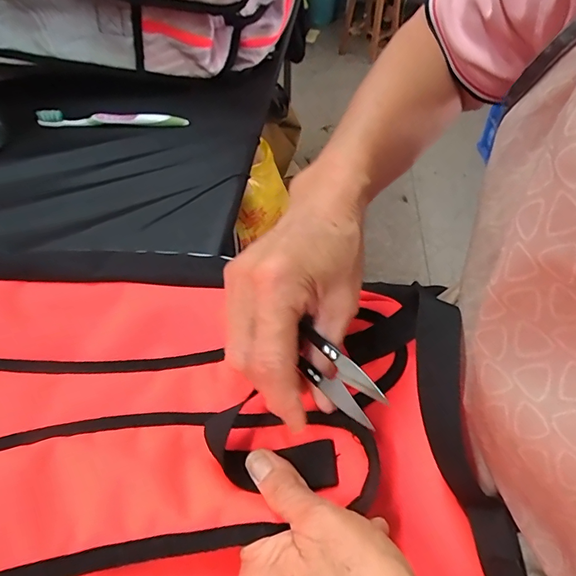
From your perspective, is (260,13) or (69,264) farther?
(260,13)

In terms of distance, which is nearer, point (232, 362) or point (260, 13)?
point (232, 362)

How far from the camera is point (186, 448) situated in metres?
0.242

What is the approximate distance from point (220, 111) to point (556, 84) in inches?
17.86

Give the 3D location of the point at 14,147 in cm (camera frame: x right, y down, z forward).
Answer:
(-32.3, -16.6, 49.6)

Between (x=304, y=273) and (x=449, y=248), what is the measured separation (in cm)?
149.3

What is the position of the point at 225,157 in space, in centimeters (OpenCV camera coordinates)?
(-7.2, -14.9, 48.1)

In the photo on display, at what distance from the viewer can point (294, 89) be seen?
1885mm

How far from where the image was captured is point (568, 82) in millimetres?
198

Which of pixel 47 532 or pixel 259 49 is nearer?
pixel 47 532

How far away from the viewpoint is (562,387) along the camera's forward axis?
0.150 m

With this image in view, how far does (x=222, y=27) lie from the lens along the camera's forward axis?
0.535 meters

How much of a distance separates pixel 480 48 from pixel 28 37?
56.8cm

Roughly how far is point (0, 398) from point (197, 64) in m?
0.477

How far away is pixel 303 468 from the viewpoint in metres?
0.242

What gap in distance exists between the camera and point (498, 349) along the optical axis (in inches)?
6.63

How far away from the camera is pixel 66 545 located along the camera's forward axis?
19.9 centimetres

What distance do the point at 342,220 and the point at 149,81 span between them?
469mm

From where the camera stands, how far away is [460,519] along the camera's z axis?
248 millimetres

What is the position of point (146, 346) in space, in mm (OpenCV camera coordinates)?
(-103, 43, 305)

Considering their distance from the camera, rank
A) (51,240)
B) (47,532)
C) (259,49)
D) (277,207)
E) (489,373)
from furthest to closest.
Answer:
(277,207)
(259,49)
(51,240)
(47,532)
(489,373)

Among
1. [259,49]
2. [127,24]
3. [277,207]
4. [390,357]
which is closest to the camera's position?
[390,357]

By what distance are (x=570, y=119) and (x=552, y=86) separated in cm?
9.4
